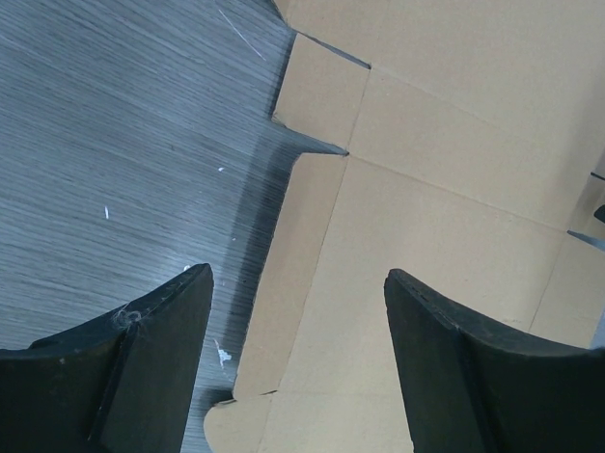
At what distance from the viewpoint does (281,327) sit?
0.884 feet

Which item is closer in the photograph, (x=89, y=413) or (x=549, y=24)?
(x=89, y=413)

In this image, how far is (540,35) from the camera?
300 mm

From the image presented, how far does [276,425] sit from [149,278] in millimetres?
152

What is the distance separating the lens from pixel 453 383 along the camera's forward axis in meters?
0.08

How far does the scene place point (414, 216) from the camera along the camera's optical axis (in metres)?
0.29

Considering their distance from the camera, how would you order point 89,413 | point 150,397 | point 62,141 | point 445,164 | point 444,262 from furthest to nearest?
point 444,262 → point 445,164 → point 62,141 → point 150,397 → point 89,413

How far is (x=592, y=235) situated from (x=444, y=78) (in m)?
0.24

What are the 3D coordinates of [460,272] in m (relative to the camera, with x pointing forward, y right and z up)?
(0.322, 0.135, -0.039)

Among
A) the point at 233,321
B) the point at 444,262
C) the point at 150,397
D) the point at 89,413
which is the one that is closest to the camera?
the point at 89,413

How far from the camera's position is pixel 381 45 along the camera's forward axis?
0.25 meters

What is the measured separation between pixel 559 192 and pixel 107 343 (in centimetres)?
39.2

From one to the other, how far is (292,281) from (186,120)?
12.6 cm

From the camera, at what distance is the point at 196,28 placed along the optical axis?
0.688 feet

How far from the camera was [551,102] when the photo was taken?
0.32 m

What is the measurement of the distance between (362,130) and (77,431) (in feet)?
0.77

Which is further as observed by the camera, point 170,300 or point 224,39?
point 224,39

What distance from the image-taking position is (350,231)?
0.899 feet

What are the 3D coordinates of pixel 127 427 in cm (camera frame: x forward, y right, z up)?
(7.9, -3.7, -4.3)

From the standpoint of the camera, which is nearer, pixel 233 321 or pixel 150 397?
pixel 150 397

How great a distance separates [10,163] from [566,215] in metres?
0.44

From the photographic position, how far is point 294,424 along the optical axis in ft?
0.96

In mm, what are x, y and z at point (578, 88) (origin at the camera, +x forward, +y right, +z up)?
(327, 241, 121)
